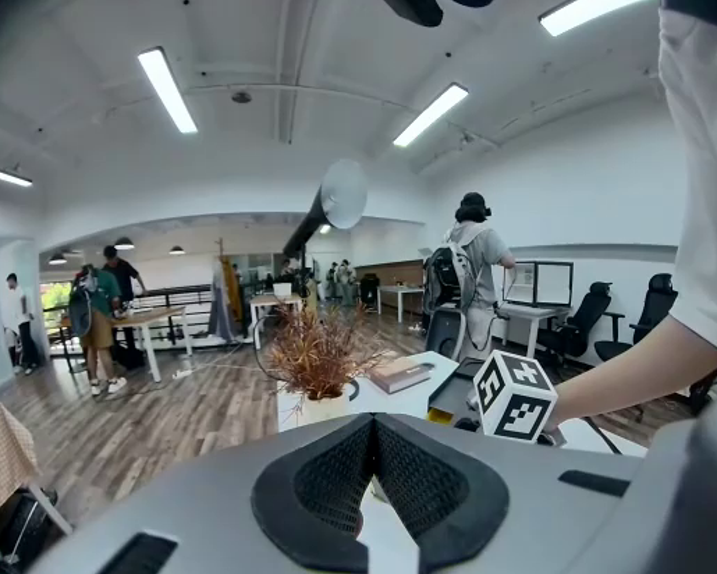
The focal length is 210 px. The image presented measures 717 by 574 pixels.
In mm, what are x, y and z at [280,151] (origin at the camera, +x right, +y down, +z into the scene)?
(-1272, -2218, 3088)

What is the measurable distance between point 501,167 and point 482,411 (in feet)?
11.537

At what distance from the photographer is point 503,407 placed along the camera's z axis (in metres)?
0.161

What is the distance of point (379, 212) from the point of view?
143.05 inches

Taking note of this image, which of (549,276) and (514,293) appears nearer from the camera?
(549,276)

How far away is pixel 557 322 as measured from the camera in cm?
184.6

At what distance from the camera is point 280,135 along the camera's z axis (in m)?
2.966

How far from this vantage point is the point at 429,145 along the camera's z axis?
10.087 ft

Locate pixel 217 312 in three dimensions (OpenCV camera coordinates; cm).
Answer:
(-202.0, 33.2, 272.9)

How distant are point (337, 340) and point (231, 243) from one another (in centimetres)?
593.9

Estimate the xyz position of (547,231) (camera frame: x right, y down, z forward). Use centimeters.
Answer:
(232.4, -74.8, 204.1)

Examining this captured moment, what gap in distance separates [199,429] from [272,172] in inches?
135.92

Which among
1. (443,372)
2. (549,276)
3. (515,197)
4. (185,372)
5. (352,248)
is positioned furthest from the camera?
(352,248)

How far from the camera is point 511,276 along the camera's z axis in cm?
212.9

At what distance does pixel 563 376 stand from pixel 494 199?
251.4 cm

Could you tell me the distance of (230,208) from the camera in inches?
115.24

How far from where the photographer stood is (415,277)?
4.722 meters

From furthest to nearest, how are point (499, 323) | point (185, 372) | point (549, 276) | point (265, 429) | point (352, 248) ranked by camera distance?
1. point (352, 248)
2. point (499, 323)
3. point (185, 372)
4. point (549, 276)
5. point (265, 429)

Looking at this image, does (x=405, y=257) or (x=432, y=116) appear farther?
(x=405, y=257)

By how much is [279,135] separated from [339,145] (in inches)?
39.32

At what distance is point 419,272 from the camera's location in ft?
14.982

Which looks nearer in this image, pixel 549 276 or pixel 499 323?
pixel 549 276

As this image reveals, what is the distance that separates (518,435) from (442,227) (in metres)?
4.031
